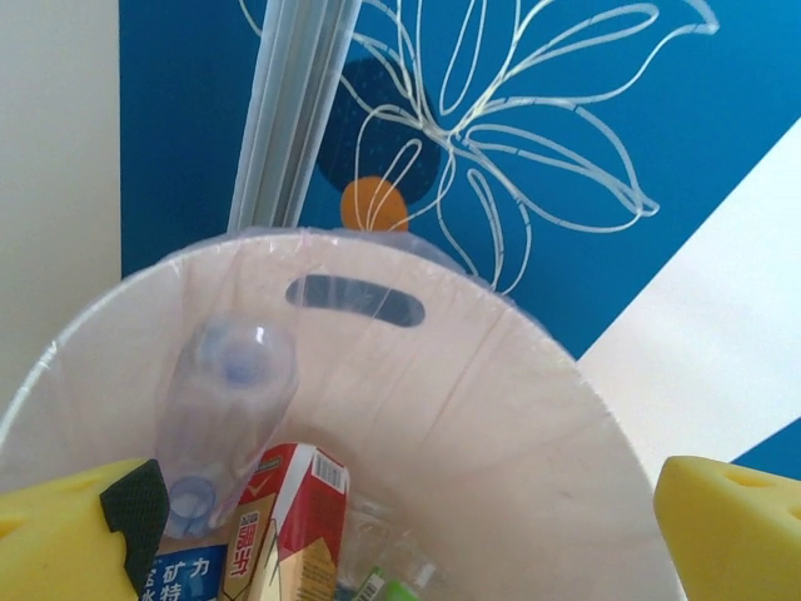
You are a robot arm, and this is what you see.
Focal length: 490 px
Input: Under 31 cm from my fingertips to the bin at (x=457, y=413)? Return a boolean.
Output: True
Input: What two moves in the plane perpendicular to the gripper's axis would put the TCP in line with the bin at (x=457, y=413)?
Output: 3.3 cm right, 13.0 cm down
